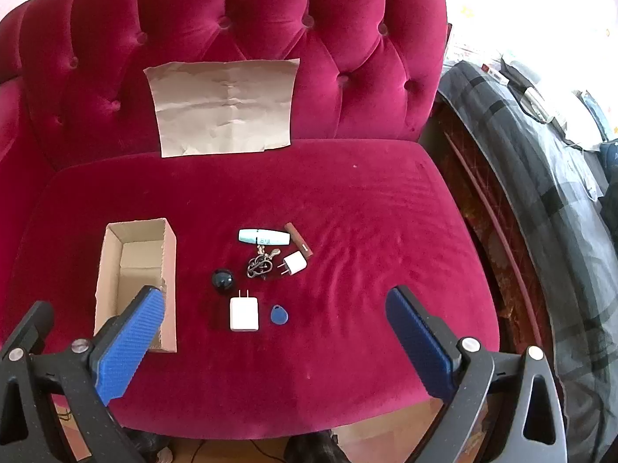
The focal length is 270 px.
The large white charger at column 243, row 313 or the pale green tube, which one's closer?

the large white charger

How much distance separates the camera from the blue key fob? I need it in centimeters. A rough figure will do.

41 centimetres

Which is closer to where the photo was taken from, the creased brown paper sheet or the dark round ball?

the dark round ball

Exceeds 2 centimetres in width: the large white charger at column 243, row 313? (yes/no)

yes

